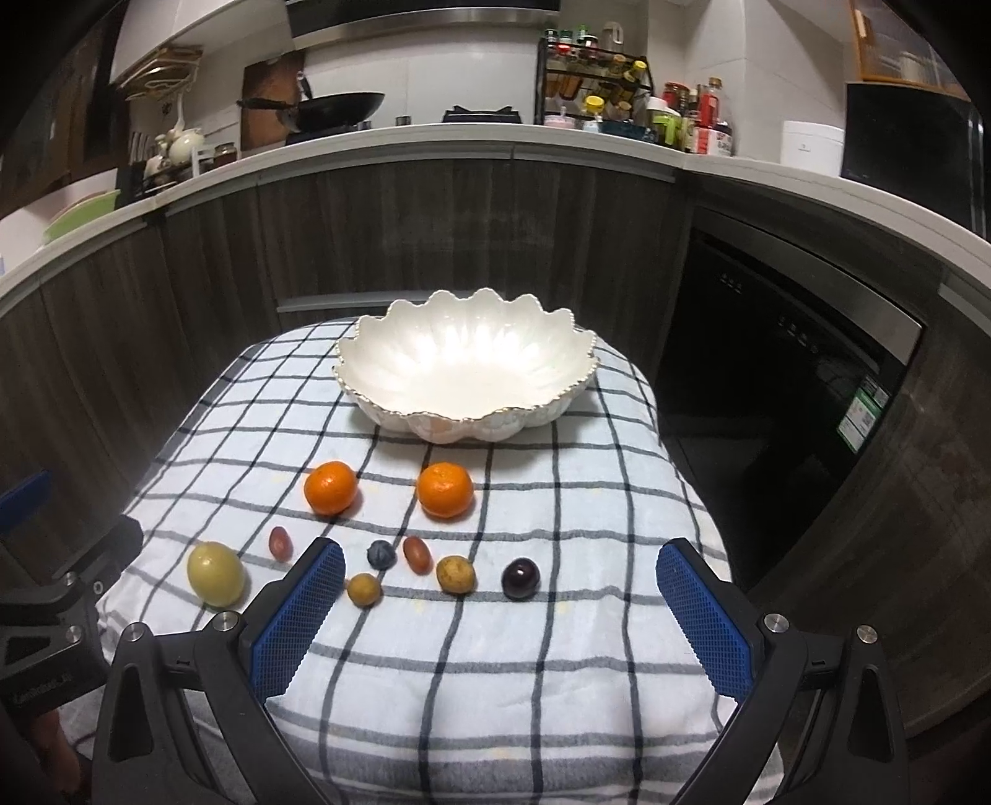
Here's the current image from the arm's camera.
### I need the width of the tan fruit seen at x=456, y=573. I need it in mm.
26

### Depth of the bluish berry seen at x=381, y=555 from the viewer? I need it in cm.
25.3

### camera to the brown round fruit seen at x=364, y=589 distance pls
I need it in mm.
226

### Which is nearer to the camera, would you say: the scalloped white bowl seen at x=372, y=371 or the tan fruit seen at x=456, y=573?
tan fruit

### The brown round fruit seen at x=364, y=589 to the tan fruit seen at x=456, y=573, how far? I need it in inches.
2.5

